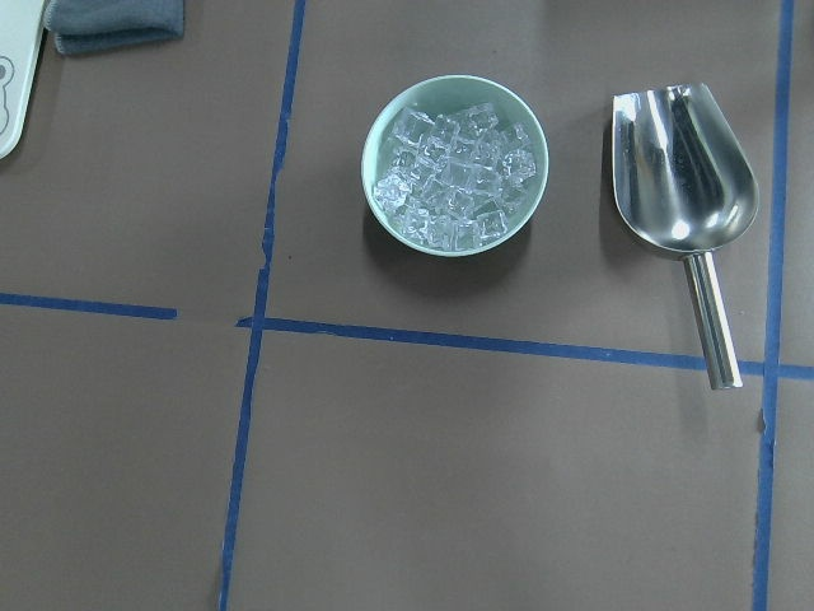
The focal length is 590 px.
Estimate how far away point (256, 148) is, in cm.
50.8
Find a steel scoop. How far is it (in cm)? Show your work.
Location: (684, 187)
Opposite edges: (659, 250), (757, 201)
Span in pixels = √((757 - 659)² + (250 - 201)²) = 110 px
True span ≈ 7.5 cm
Depth = focal length × true span / span in pixels = 590 × 7.5 / 110 = 40.2 cm
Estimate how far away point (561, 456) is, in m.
0.451
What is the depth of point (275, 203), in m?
0.500
